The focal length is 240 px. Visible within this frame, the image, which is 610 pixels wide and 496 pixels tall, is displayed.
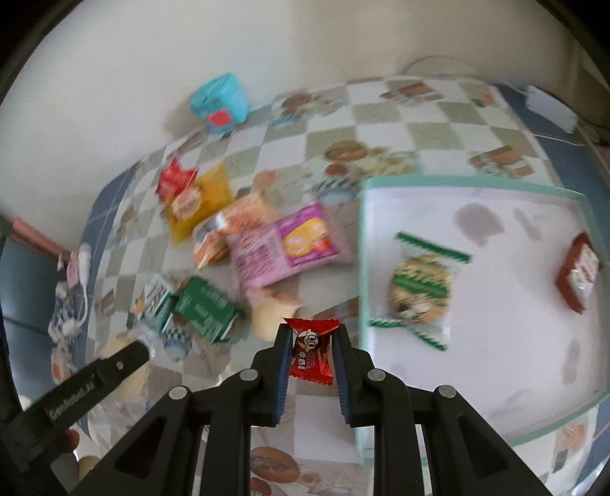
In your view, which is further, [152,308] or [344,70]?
[344,70]

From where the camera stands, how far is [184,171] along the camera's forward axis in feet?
0.928

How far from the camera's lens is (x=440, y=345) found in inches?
5.80

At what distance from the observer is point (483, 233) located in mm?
174

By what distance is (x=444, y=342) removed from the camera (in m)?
0.155

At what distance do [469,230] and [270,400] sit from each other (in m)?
0.212

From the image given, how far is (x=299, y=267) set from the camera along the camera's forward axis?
19.4 cm

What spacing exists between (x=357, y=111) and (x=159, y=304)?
361mm

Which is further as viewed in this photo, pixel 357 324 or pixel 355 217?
pixel 355 217

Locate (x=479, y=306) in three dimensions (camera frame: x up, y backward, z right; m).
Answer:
(-0.031, -0.156, 0.142)

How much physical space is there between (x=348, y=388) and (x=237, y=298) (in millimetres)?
175

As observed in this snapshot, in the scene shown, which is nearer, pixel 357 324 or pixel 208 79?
pixel 357 324

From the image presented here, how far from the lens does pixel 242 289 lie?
20.5cm

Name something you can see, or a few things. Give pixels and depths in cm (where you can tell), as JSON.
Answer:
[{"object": "small red candy", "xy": [310, 353], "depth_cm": 10.9}, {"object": "green-and-white wrapped cookie", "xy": [419, 289], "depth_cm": 15.7}, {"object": "teal-rimmed white tray", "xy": [496, 305], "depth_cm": 15.1}, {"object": "dark red packet", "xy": [577, 273]}]

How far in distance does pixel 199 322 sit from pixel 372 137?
0.931 feet

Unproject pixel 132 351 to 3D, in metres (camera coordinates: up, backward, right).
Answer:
(-0.061, -0.128, -0.130)

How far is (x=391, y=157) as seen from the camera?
232mm

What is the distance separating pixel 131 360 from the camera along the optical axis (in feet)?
0.401
